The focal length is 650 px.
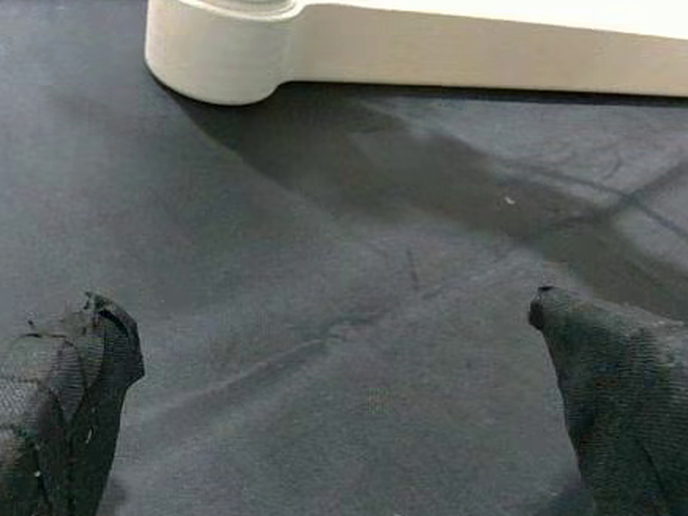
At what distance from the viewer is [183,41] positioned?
235 mm

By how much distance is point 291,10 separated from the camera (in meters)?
0.24

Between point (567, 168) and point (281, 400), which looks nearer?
point (281, 400)

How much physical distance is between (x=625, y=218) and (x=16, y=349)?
286 mm

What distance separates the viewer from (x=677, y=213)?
32.3 centimetres

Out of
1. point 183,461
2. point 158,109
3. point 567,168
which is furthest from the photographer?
point 567,168

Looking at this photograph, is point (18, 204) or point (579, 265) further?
point (579, 265)

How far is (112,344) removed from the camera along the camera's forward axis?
0.295 feet

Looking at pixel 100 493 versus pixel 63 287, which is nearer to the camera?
pixel 100 493

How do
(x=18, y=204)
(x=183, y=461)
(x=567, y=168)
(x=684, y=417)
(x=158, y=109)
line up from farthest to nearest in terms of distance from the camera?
(x=567, y=168), (x=158, y=109), (x=18, y=204), (x=183, y=461), (x=684, y=417)

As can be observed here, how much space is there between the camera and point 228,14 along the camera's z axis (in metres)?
0.23

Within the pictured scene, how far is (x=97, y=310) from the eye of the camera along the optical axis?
90 mm

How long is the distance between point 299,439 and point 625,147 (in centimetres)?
27.3

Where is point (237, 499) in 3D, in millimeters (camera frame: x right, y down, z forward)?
(-25, 57, 147)

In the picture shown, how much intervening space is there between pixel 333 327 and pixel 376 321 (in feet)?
0.05

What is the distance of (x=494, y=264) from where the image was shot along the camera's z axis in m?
0.25

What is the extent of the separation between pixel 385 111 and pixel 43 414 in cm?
25.0

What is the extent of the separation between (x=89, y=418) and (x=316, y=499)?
8.8cm

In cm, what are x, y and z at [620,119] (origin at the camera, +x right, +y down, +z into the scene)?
(16.0, -8.0, 38.1)

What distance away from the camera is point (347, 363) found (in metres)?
0.19

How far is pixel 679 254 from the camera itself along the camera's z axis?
297 millimetres

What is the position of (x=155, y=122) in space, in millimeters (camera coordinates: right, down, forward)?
(-71, -51, 235)

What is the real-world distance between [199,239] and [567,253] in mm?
152
